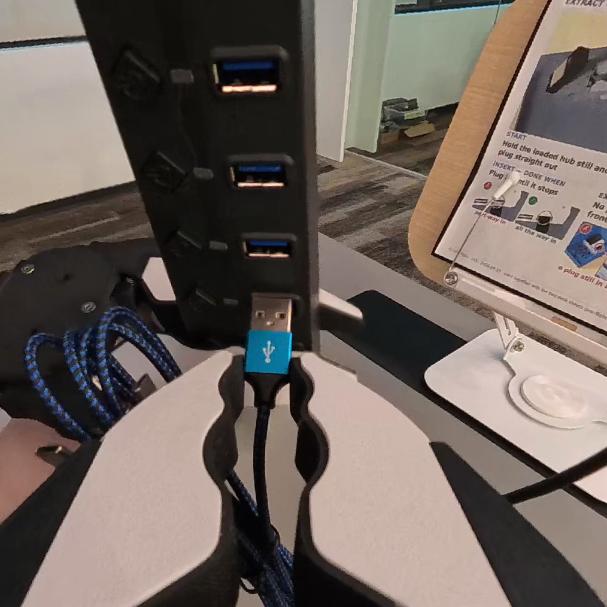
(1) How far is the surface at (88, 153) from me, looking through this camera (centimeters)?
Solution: 277.7 centimeters
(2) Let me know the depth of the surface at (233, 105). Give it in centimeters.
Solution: 11.5 centimeters
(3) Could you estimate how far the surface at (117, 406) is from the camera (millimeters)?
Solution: 141 millimeters
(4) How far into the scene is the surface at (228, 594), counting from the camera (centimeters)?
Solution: 7.0 centimeters
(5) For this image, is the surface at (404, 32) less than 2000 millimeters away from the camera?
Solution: No
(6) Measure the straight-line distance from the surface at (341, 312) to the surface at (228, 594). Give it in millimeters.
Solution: 128 millimeters
